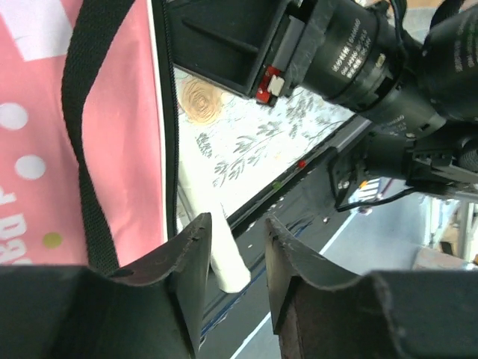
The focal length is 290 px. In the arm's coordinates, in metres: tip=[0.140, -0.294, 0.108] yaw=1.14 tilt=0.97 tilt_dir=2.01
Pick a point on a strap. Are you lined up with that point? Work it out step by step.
Strap: pixel (101, 16)
Going straight down, the gripper lands at: (162, 194)
Gap right in the picture ≈ -0.039 m
Gap up in the picture ≈ 0.102 m
Picture right, in the arm's axes = (cos(yaw), sin(yaw)) = (cos(1.14), sin(1.14)) = (0.418, 0.909)
Picture up, in the arm's axes = (-sin(yaw), cos(yaw)) = (-0.909, 0.418)
Move = gap right * picture right + gap up * picture up = -0.039 * (0.418, 0.909) + 0.102 * (-0.909, 0.418) = (-0.109, 0.007) m
Target = tip + move = (0.140, -0.294) + (-0.109, 0.007) = (0.031, -0.287) m
Distance to move = sqrt((-0.109)^2 + 0.007^2) = 0.109 m
Lined up (within 0.02 m)? 0.109 >= 0.02, so no
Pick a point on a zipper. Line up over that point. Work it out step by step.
Zipper: pixel (160, 14)
Going straight down, the gripper lands at: (162, 194)
Gap right in the picture ≈ -0.013 m
Gap up in the picture ≈ 0.106 m
Picture right, in the arm's axes = (cos(yaw), sin(yaw)) = (cos(1.14), sin(1.14)) = (0.418, 0.909)
Picture up, in the arm's axes = (-sin(yaw), cos(yaw)) = (-0.909, 0.418)
Move = gap right * picture right + gap up * picture up = -0.013 * (0.418, 0.909) + 0.106 * (-0.909, 0.418) = (-0.102, 0.032) m
Target = tip + move = (0.140, -0.294) + (-0.102, 0.032) = (0.038, -0.262) m
Distance to move = sqrt((-0.102)^2 + 0.032^2) = 0.107 m
Lined up to begin with (within 0.02 m)? 0.107 >= 0.02, so no
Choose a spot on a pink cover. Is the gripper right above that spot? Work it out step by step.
Pink cover: pixel (32, 31)
Going straight down, the gripper lands at: (162, 194)
Gap right in the picture ≈ -0.067 m
Gap up in the picture ≈ 0.093 m
Picture right, in the arm's axes = (cos(yaw), sin(yaw)) = (cos(1.14), sin(1.14)) = (0.418, 0.909)
Picture up, in the arm's axes = (-sin(yaw), cos(yaw)) = (-0.909, 0.418)
Move = gap right * picture right + gap up * picture up = -0.067 * (0.418, 0.909) + 0.093 * (-0.909, 0.418) = (-0.113, -0.022) m
Target = tip + move = (0.140, -0.294) + (-0.113, -0.022) = (0.027, -0.316) m
Distance to move = sqrt((-0.113)^2 + (-0.022)^2) = 0.115 m
Lined up (within 0.02 m)? 0.115 >= 0.02, so no
